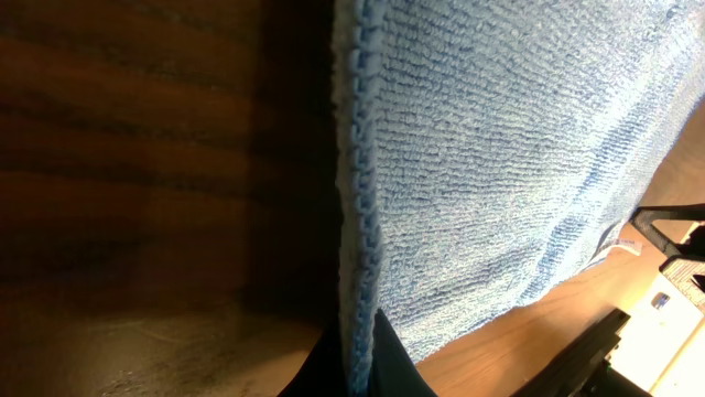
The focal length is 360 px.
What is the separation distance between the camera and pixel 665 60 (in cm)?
16.1

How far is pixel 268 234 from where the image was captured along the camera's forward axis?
0.226 ft

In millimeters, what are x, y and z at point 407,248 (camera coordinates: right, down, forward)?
(14, 13, 97)

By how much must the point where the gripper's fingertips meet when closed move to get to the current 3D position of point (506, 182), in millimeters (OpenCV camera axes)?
(50, -39, 21)

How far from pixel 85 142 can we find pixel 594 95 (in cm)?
15.2

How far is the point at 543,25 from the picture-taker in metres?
0.093

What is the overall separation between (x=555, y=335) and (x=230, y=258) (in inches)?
13.83

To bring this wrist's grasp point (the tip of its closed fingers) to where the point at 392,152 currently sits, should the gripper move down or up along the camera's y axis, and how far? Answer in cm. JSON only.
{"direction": "up", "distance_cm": 4.4}

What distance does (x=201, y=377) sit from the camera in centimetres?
7.6

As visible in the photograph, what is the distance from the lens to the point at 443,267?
0.377 ft

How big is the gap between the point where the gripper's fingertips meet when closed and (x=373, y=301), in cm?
2.7

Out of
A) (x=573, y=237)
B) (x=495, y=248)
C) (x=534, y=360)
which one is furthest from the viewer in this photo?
(x=534, y=360)

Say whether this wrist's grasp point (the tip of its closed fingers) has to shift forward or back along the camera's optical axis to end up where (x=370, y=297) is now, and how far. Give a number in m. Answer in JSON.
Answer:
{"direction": "back", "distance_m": 0.024}

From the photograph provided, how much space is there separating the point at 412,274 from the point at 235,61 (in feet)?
0.248

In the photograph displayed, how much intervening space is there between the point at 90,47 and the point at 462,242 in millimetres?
104

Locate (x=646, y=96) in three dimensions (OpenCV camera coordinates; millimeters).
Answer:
(136, -48, 166)

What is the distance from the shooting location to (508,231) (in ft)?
0.445

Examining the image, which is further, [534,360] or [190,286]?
[534,360]

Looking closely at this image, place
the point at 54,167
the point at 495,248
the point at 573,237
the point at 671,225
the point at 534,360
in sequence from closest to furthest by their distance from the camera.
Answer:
1. the point at 54,167
2. the point at 495,248
3. the point at 573,237
4. the point at 671,225
5. the point at 534,360

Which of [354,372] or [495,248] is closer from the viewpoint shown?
[354,372]

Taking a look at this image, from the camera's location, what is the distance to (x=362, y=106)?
63 mm

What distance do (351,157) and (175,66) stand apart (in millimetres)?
31

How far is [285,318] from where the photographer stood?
0.083 meters

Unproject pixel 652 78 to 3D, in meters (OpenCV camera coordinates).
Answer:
(0.135, -0.054, 0.160)

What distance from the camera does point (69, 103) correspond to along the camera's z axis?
4.2 cm

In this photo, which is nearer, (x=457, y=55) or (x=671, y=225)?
(x=457, y=55)

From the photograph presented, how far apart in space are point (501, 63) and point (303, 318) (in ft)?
0.264
